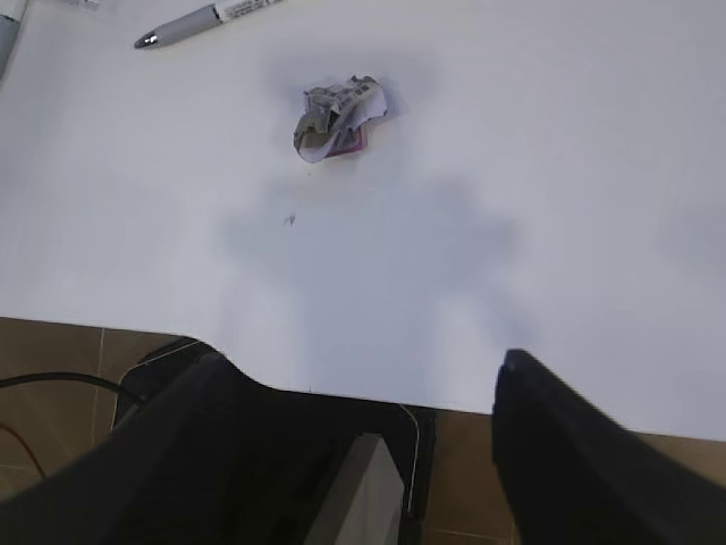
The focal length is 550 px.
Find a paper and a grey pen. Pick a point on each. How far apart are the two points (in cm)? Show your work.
Paper: pixel (331, 130), depth ≈ 29.9 cm
Grey pen: pixel (11, 27), depth ≈ 35.0 cm
Difference in the image plane ≈ 21.7 cm
Depth difference = 35.0 − 29.9 = 5.1 cm
Straight-line distance = √(difference in the image plane² + depth difference²) = √(21.7² + 5.1²) = 22.3 cm
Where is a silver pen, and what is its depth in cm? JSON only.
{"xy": [177, 33], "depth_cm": 33.3}
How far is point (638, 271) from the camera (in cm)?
29.5
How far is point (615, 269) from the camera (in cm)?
29.7
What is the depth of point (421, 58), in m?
0.319
